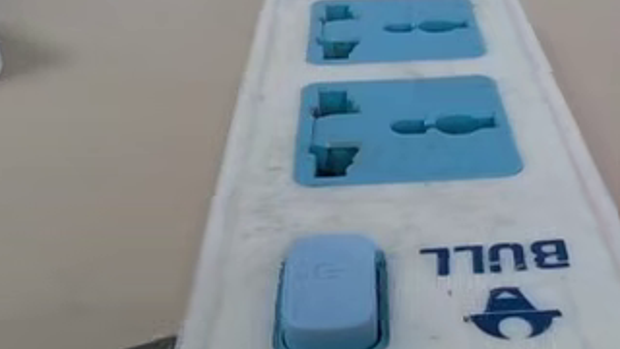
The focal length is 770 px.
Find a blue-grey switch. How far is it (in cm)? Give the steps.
Position in the image: (328, 280)
Opposite edges: (279, 295), (378, 295)
Apparent span = 378 - 279 = 99 px
Actual span ≈ 1.1 cm
Distance = focal length × actual span / apparent span = 770 × 1.1 / 99 = 8.6 cm
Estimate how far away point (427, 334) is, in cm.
8.2
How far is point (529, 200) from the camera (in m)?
0.100
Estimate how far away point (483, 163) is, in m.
0.107
